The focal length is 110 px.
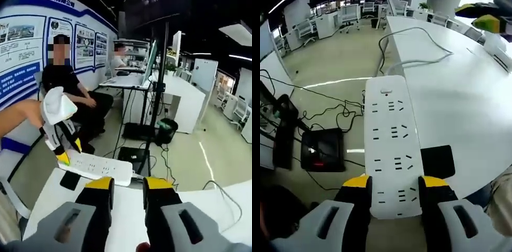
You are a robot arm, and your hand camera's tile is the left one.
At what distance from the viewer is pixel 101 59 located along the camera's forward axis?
3124mm

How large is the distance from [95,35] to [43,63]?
2.052 metres

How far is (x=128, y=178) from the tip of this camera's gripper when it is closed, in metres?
0.159

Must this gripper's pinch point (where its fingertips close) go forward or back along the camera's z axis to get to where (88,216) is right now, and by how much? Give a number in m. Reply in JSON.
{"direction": "back", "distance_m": 0.076}

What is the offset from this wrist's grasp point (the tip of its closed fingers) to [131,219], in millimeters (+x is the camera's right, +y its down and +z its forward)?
(-2, 155, 59)

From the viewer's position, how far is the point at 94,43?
7.795 feet

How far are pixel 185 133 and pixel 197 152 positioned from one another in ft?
1.461

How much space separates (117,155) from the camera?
4.201 ft

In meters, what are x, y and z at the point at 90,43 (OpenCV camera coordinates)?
(-0.923, -2.152, 2.199)

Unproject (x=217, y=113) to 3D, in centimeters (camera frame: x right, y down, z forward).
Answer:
(297.2, -41.9, 266.9)

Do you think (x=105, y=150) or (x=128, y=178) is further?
(x=105, y=150)

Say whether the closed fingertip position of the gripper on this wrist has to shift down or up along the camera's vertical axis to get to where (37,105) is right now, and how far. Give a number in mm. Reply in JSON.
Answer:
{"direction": "up", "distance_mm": 110}

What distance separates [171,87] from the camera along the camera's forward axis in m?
1.421

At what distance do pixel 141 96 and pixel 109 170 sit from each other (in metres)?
1.377

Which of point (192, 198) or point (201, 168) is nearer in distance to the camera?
point (192, 198)

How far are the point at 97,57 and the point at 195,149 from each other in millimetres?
3383

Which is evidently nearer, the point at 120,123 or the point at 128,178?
the point at 128,178

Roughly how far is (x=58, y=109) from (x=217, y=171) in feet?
5.739

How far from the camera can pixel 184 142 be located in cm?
151.8

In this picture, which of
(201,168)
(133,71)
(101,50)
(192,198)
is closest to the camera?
(192,198)

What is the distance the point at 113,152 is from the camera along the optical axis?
4.303 feet

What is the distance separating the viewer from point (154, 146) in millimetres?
1431

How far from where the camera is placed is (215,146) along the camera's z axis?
1.453m

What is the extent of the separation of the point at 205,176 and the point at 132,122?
4.476 ft

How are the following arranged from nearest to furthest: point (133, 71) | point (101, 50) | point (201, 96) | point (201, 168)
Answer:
point (133, 71) < point (201, 168) < point (201, 96) < point (101, 50)

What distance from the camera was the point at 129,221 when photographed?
0.180 metres

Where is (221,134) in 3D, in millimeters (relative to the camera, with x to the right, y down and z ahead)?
(2118, 170, 1761)
